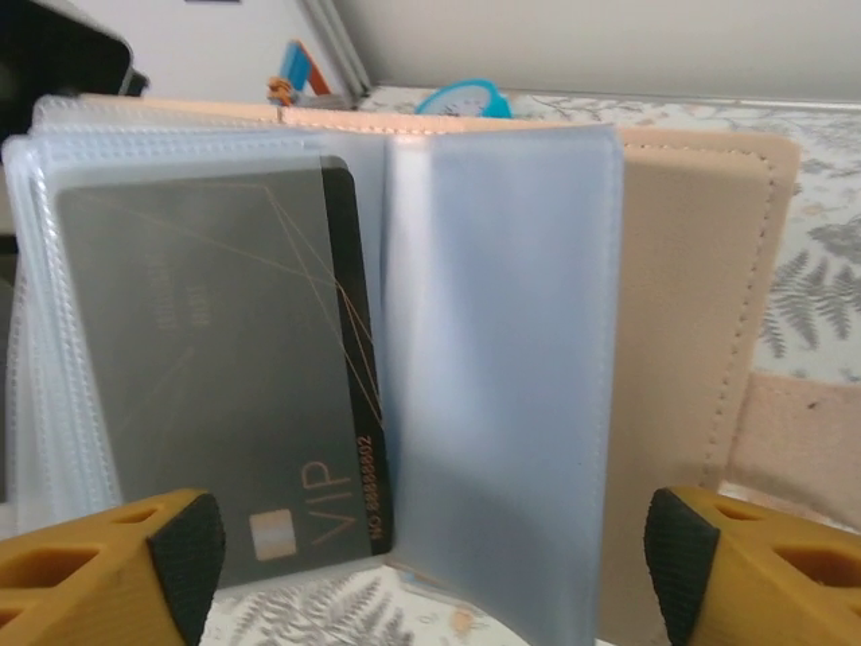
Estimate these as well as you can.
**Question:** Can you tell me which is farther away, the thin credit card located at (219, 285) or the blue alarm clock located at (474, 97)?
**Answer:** The blue alarm clock.

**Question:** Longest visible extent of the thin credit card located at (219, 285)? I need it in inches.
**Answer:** Roughly 3.3in.

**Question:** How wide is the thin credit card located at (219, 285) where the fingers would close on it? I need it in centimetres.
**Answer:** Close to 5.3cm.

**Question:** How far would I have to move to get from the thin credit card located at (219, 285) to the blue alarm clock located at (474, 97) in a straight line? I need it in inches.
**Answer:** ~21.9in

